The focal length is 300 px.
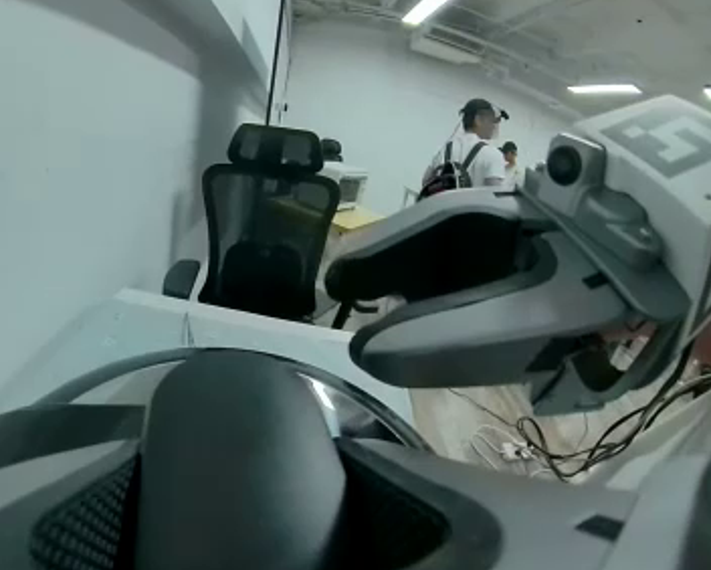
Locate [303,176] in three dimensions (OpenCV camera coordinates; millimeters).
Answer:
(-175, -405, 1105)

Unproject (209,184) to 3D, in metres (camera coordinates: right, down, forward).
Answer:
(-0.506, -0.374, 0.983)

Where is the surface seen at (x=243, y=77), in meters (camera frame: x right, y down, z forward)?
(-0.599, -1.308, 1.605)

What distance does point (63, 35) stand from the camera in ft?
0.88

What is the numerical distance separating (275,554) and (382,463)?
0.139ft

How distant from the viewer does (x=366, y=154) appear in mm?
4743

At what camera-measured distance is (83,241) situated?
45.6cm

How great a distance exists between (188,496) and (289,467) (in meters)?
0.03

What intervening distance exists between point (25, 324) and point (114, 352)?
0.561 feet

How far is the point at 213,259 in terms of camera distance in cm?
104.9

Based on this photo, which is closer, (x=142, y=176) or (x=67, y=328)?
(x=67, y=328)

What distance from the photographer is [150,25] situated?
53.9 centimetres

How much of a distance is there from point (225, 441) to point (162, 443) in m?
0.02

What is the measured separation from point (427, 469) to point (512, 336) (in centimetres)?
4.8

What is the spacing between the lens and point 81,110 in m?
0.37

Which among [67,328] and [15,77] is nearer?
[15,77]

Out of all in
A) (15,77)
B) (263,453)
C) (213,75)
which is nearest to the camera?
(263,453)

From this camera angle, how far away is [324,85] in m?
4.32

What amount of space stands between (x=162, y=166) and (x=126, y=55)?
39.3cm

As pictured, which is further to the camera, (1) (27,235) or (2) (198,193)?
(2) (198,193)

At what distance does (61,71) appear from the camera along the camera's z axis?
0.29 m

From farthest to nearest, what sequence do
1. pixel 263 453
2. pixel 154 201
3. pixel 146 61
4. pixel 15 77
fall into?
pixel 154 201
pixel 146 61
pixel 15 77
pixel 263 453

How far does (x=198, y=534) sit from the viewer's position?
0.06 m
